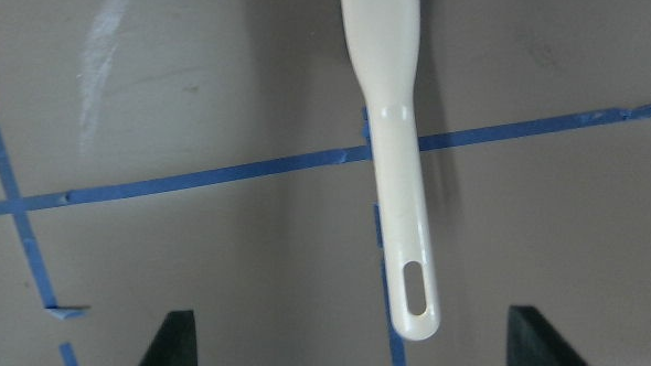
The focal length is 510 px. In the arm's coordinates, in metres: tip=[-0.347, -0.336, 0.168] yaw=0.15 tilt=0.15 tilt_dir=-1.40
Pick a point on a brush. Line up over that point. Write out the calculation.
Brush: pixel (385, 38)
Where the gripper would land: (328, 155)
Gap right in the picture ≈ 0.027 m
Gap up in the picture ≈ 0.079 m
Picture right, in the arm's axes = (cos(yaw), sin(yaw)) = (cos(0.15), sin(0.15)) = (0.989, 0.149)
Picture up, in the arm's axes = (-sin(yaw), cos(yaw)) = (-0.149, 0.989)
Move = gap right · picture right + gap up · picture up = 0.027 · (0.989, 0.149) + 0.079 · (-0.149, 0.989) = (0.015, 0.082) m
Target = tip + move = (-0.347, -0.336) + (0.015, 0.082) = (-0.332, -0.254) m
Distance to move = √(0.015² + 0.082²) = 0.083 m
Lined up before moving (within 0.02 m)? 0.083 ≥ 0.02, so no
